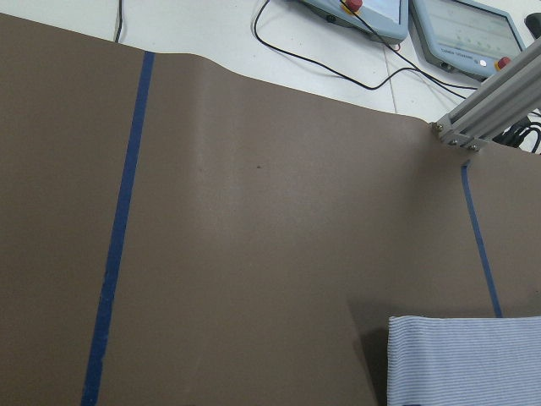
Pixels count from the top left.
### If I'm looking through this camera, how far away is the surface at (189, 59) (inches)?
16.6

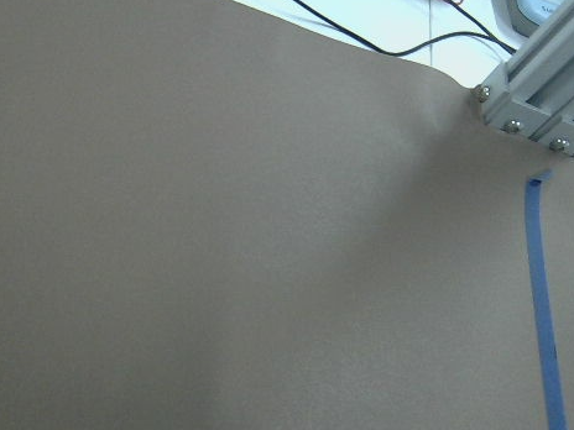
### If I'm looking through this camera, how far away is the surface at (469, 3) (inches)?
25.1

